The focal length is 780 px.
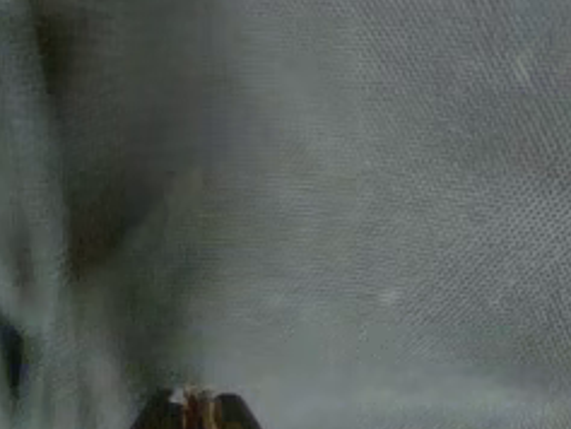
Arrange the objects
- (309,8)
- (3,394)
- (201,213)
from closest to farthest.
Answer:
(309,8) < (201,213) < (3,394)

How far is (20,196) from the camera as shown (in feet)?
0.56

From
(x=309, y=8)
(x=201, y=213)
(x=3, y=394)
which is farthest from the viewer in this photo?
(x=3, y=394)

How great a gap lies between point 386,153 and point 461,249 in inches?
0.94

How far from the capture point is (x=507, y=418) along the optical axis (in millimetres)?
170

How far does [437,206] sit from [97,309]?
3.15 inches

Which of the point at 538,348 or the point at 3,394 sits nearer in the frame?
the point at 538,348

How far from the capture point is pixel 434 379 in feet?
0.56

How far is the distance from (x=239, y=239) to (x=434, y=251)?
4.0 centimetres

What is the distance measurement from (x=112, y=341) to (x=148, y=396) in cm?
1.6

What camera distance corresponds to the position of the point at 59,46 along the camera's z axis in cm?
16.2

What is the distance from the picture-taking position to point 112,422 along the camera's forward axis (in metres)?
0.19

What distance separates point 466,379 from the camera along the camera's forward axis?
16.9 cm

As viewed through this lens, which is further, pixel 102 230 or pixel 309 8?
pixel 102 230

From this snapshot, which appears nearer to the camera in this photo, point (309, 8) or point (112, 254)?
point (309, 8)

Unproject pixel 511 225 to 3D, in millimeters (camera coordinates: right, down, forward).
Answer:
(43, 2, 156)

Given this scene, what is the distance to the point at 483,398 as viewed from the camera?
6.69 inches

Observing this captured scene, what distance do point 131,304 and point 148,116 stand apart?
0.04 metres

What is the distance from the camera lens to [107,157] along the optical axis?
16.9cm

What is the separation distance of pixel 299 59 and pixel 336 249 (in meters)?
0.04

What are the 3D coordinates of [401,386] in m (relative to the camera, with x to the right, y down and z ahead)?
(0.024, 0.036, 0.173)

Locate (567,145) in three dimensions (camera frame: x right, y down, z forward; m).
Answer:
(0.051, -0.013, 0.149)

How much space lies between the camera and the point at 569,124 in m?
0.15
